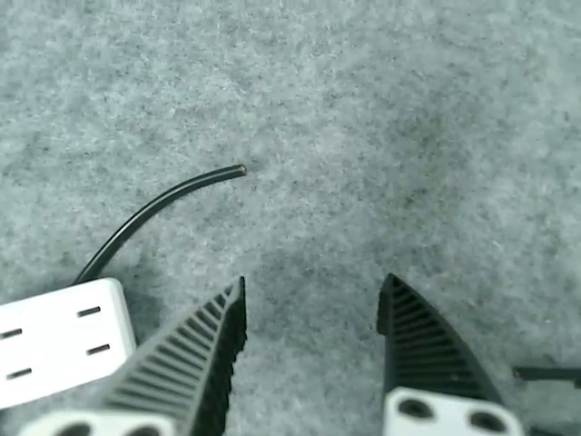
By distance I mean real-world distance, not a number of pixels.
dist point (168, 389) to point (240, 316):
1.4 inches
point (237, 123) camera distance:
5.7 inches
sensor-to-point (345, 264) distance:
5.6 inches
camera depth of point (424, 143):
5.8 inches
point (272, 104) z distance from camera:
5.8 inches
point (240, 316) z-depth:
4.6 inches
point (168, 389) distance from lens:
3.2 inches
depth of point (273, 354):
5.4 inches
